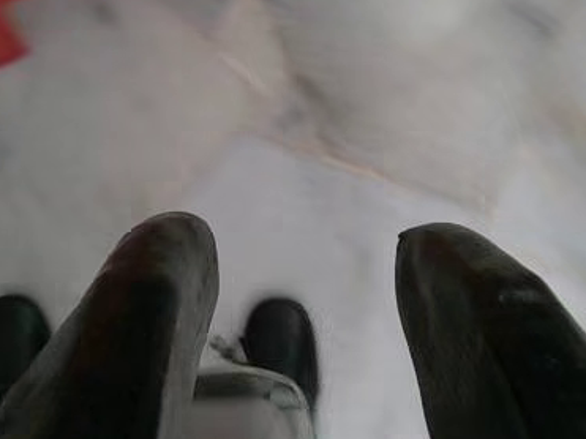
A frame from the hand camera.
Give me the range from the camera to point <469, 217>.

Somewhere near 63.2 cm.

I need to know which of point <577, 256> and point <187, 223> is farther from the camera.

Point <577, 256>, I'd say.

How far does the camera sit from point <176, 109>?

Close to 62.7 cm.

Could you check if point <157, 168> is closer to the camera than 150 cm?

Yep.

how far away is point <311, 292> from the camera in this shot

62.4 cm.

Determine the distance from point <469, 217> to point <577, 256>.

Roughly 11.5 cm.

